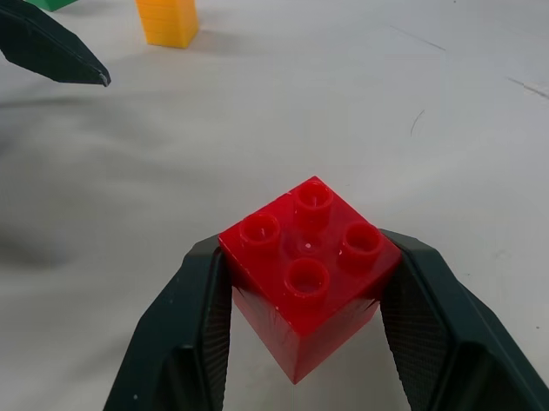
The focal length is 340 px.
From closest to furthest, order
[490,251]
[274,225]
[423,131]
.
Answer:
[274,225] → [490,251] → [423,131]

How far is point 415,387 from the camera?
71mm

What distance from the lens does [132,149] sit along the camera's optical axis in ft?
0.597

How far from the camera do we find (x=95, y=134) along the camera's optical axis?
0.623ft

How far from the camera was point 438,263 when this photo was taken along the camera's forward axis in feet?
0.242

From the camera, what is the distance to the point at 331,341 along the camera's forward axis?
0.087 m

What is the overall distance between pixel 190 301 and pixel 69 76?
0.420 feet

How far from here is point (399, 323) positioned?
78mm

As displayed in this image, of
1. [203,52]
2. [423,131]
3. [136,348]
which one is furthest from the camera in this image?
[203,52]

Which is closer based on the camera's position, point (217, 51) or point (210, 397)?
point (210, 397)

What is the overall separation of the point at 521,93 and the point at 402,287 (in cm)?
21.1

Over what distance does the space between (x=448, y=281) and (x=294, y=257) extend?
0.032 meters

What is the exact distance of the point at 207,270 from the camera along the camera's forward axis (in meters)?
0.074

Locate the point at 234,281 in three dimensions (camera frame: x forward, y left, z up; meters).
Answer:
(0.090, 0.010, -0.020)

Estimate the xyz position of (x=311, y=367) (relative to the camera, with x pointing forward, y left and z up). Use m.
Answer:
(0.086, -0.009, -0.041)

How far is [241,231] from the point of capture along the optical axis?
0.261 feet

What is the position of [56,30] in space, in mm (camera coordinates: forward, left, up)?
(133, 86, 69)

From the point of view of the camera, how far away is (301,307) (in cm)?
7.1

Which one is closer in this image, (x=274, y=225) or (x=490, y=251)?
(x=274, y=225)

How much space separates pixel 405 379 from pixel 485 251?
9.2cm

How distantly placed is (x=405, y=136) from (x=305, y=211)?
13.2 cm

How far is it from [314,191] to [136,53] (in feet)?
0.730

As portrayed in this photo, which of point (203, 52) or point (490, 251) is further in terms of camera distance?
point (203, 52)
